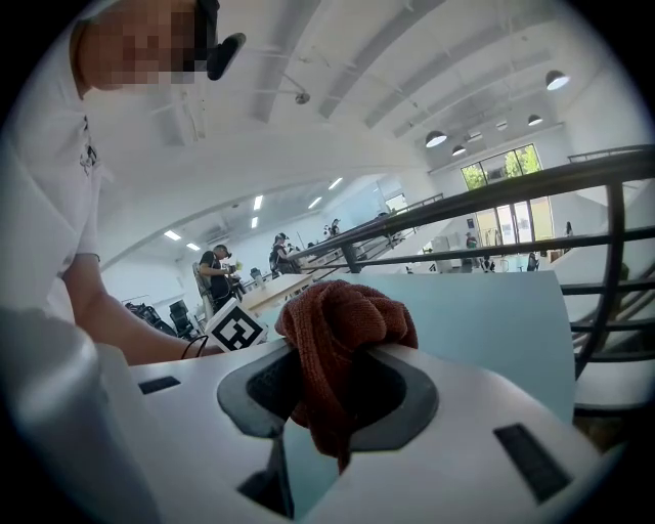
How far away from the viewer does the point at (461, 326) sit? (Unit: feet) 0.9 feet
How far away from the viewer does the point at (302, 160) sit? (Unit: feet) 8.4 feet
How far away from the viewer does the point at (269, 155) sit? (Unit: feet) 7.4 feet
How far away from the viewer does the point at (412, 271) sit? (Unit: feet) 13.4 feet
How far away from the viewer does the point at (274, 288) sit? (Unit: feet) 5.8 feet
How far away from the viewer does the point at (289, 284) sit? (Unit: feet) 5.4 feet
